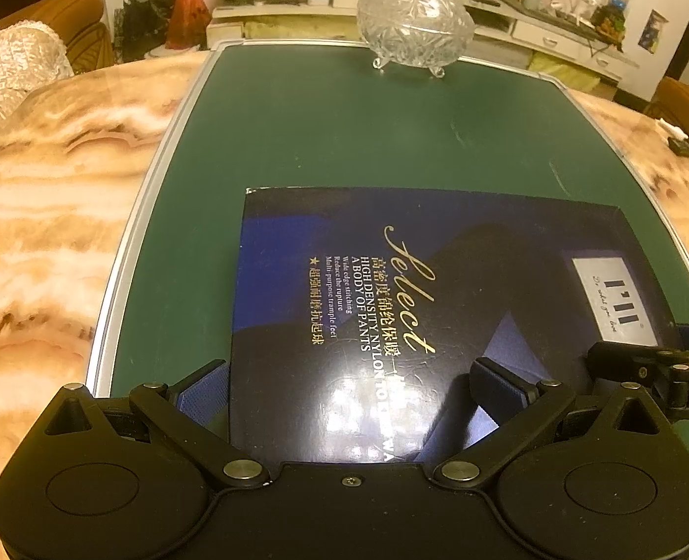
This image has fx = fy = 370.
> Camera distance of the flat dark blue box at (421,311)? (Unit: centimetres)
About 15.7 cm from the camera.
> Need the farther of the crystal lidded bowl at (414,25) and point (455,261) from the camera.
The farther one is the crystal lidded bowl at (414,25).
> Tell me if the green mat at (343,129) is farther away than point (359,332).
Yes.
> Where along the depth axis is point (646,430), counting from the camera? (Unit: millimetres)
The depth is 64 mm.
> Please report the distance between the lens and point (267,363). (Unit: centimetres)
About 13.9 cm from the camera.
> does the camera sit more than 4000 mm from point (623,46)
No.
